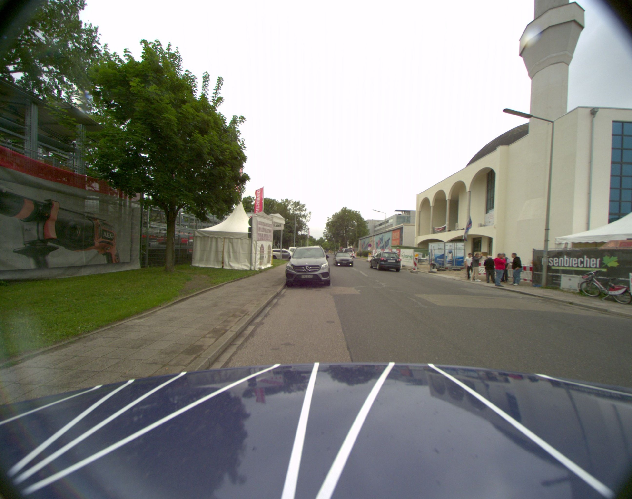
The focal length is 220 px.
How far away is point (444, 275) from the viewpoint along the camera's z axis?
57.4 ft

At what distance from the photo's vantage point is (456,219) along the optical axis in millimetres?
37733

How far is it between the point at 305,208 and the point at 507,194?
202 ft

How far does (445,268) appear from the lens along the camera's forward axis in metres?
18.8

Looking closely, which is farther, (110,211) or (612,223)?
(612,223)

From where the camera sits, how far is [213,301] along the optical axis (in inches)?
263

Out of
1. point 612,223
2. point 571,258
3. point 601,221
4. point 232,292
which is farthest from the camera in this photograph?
point 601,221

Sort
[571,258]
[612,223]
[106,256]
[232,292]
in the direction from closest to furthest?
[232,292] → [106,256] → [571,258] → [612,223]

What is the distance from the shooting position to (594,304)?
819 cm

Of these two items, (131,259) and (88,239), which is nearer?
(88,239)

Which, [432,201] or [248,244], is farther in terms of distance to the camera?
[432,201]

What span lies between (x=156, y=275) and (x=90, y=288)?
2647 millimetres

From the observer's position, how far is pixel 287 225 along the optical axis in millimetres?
67799

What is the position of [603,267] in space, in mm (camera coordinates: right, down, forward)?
(11750, 651, 9098)

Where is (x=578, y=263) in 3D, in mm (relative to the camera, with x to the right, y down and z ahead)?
(11606, 525, 9844)

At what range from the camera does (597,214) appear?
1508 centimetres

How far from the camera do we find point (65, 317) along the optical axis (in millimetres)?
4571

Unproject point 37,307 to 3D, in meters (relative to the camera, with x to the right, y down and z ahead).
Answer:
(-6.28, 1.24, 4.99)

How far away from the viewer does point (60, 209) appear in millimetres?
7606

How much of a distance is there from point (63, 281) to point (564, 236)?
90.2ft

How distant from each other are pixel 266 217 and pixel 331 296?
64.1 ft

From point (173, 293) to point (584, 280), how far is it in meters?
15.5

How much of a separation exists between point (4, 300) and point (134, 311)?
3.41 meters
